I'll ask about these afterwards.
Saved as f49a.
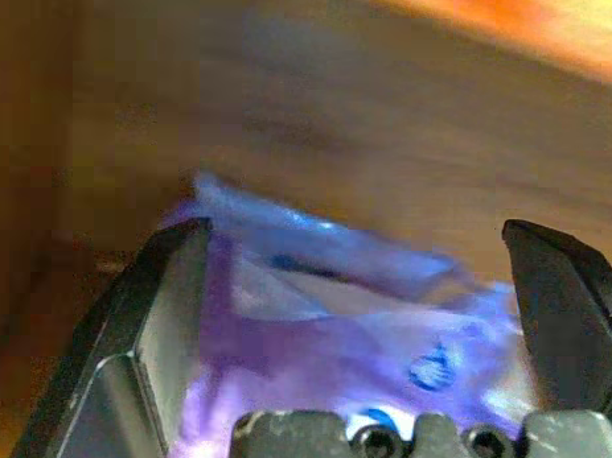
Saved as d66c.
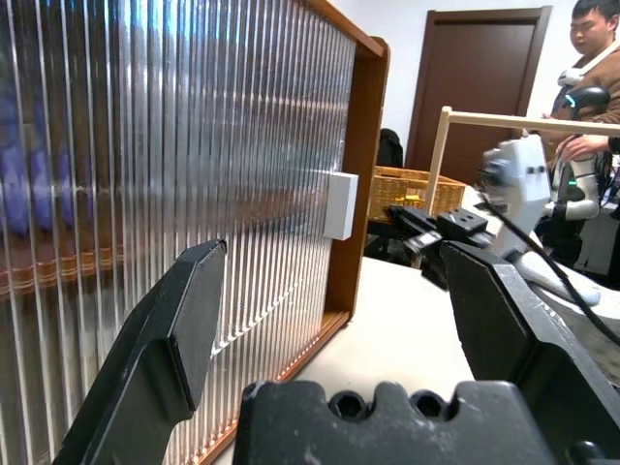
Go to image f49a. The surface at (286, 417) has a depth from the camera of 0.063 m.
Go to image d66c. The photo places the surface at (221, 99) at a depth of 0.188 m.
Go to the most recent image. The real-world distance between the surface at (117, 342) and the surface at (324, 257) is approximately 0.290 m.
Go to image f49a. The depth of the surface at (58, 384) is 0.068 m.
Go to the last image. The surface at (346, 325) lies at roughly 0.442 m from the camera.
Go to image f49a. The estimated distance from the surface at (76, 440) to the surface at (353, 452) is 0.034 m.
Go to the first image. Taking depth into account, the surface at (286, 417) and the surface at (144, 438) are 0.027 m apart.
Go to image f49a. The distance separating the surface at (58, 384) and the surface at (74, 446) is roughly 0.008 m.
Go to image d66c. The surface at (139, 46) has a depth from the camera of 0.142 m.
